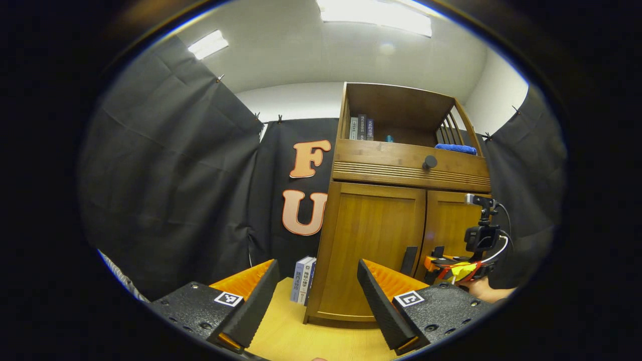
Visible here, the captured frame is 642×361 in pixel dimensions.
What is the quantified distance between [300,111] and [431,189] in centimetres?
199.3

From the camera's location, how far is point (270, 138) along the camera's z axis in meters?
1.20

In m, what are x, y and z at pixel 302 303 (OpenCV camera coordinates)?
(-0.073, 0.568, 0.493)

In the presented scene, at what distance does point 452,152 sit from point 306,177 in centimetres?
79.6

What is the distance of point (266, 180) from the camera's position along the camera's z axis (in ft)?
3.57

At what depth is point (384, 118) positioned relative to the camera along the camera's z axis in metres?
0.78

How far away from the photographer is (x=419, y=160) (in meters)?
0.40

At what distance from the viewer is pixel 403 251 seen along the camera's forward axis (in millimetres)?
349

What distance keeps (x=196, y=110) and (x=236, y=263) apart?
3.448 ft

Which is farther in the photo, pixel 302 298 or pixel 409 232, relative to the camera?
pixel 302 298

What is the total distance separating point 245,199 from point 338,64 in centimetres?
216.1

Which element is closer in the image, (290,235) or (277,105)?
(290,235)

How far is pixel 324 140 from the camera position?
1036mm

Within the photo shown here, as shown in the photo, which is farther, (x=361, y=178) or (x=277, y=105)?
(x=277, y=105)

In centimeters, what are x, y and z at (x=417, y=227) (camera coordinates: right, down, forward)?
(26.1, 13.5, 35.8)

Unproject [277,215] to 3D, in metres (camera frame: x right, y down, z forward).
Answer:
(-0.280, 0.238, 1.017)

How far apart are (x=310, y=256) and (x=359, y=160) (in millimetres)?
731

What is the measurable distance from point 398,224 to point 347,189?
0.583 feet

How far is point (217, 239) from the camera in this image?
2.514 ft

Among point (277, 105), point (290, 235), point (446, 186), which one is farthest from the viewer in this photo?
point (277, 105)

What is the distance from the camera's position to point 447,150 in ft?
1.26

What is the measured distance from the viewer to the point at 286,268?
90.8cm

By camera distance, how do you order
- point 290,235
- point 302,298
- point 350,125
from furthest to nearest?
1. point 290,235
2. point 350,125
3. point 302,298
